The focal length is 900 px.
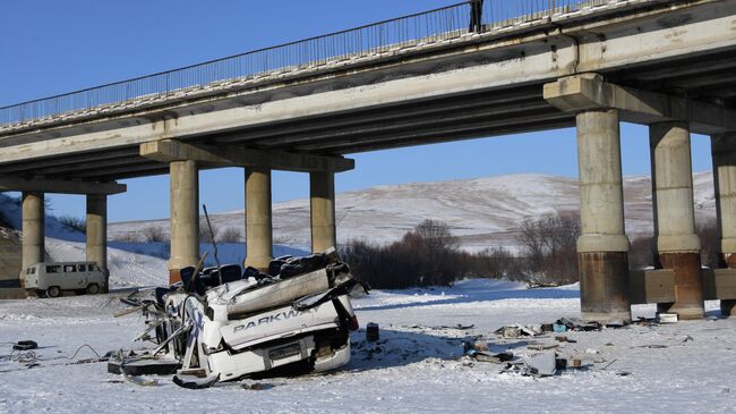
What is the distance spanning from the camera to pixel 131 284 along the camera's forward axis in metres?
63.5

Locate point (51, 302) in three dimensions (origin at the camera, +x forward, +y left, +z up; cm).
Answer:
(4359, 1539, -463)

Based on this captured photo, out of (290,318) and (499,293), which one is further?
(499,293)

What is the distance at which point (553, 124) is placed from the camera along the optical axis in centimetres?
3662

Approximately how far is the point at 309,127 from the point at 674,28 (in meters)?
16.2

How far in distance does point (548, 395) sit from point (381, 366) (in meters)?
4.52

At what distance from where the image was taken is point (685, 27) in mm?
23516

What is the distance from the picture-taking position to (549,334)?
23.2 m

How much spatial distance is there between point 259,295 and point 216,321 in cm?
80

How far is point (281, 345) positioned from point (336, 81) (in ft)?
59.3

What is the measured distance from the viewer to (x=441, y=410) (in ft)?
39.0

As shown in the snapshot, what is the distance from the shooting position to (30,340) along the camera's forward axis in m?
24.0

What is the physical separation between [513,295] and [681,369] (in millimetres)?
32364

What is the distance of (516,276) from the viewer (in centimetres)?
7644

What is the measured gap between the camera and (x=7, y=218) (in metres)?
76.8

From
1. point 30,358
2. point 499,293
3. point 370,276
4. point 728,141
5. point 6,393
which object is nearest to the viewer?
point 6,393

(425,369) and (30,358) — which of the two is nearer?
(425,369)

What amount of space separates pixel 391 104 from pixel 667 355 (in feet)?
48.4

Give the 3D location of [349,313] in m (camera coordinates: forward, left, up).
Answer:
(15.12, 0.32, -1.80)

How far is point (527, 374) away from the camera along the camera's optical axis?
15.0 m

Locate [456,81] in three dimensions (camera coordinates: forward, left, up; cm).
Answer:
(2830, -281, 397)

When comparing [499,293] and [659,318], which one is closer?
[659,318]

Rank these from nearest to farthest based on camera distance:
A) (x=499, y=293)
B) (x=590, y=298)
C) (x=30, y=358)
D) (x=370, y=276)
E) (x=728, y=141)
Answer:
(x=30, y=358) < (x=590, y=298) < (x=728, y=141) < (x=499, y=293) < (x=370, y=276)
